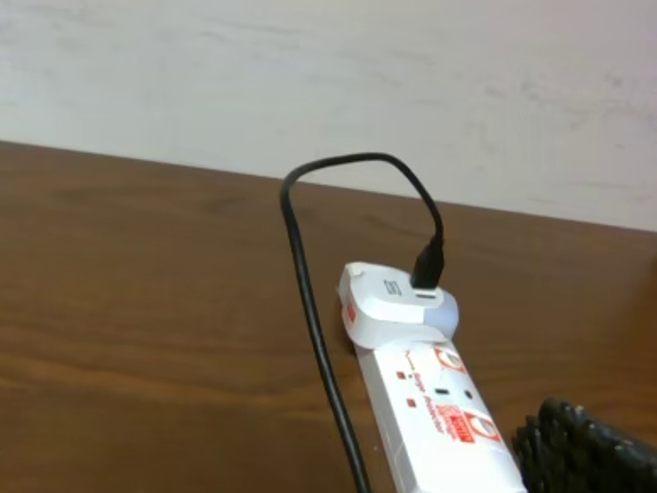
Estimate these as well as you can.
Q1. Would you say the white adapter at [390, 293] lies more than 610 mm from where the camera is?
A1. No

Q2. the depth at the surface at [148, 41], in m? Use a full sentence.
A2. The range from the camera to the surface at [148, 41] is 0.537 m.

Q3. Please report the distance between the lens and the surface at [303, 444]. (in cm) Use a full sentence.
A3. Relative to the camera, the surface at [303, 444] sits at a depth of 30.4 cm.

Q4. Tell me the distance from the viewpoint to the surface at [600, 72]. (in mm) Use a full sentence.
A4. The estimated depth of the surface at [600, 72] from the camera is 625 mm.

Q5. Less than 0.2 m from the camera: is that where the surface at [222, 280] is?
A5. No

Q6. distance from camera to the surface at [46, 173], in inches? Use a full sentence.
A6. In camera coordinates, the surface at [46, 173] has a depth of 20.0 in.

